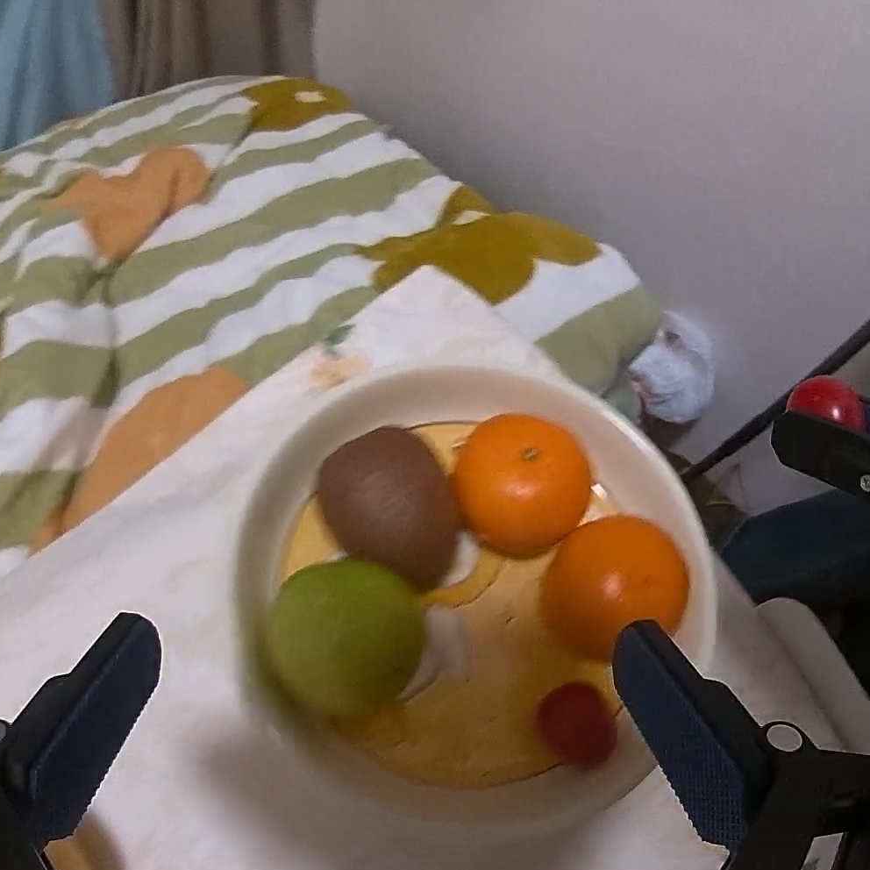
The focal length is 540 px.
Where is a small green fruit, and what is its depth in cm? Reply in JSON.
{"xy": [341, 623], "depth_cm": 16.1}
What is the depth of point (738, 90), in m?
0.405
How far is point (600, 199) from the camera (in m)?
0.669
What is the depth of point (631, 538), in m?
0.184
